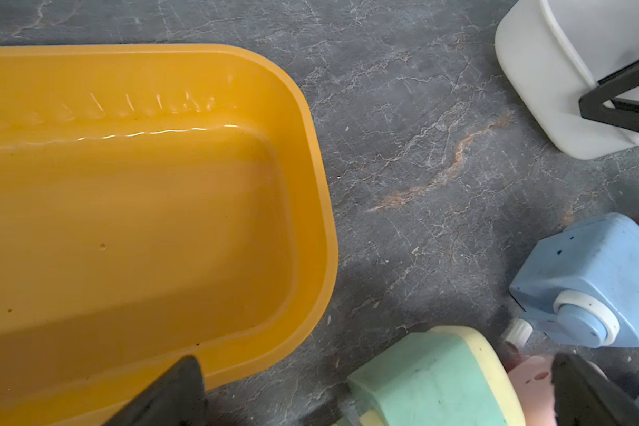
The yellow bin at (82, 53) is located 0.204 meters from the end effector's fingertips.
Horizontally, the green sharpener at (432, 414) is offset from the gripper to the right.
In the gripper's camera frame, the direction toward the green sharpener at (432, 414) is down.
Moving straight along its axis, the tool tip reaches the level of the green sharpener at (432, 414) after 0.032 meters.
